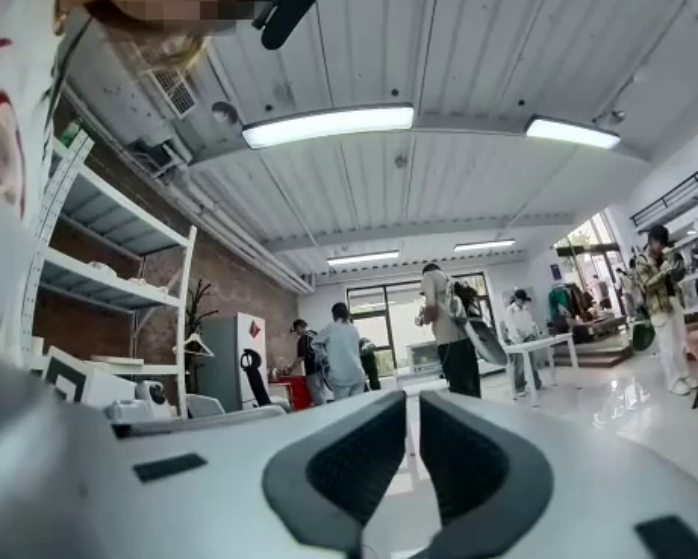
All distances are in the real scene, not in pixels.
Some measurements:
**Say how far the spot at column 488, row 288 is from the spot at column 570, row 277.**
About 221 cm

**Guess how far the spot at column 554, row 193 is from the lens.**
About 254 cm

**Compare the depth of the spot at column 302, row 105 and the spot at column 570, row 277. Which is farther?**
The spot at column 570, row 277

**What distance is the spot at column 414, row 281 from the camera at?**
About 464 cm

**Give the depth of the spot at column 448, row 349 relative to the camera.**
About 165 cm

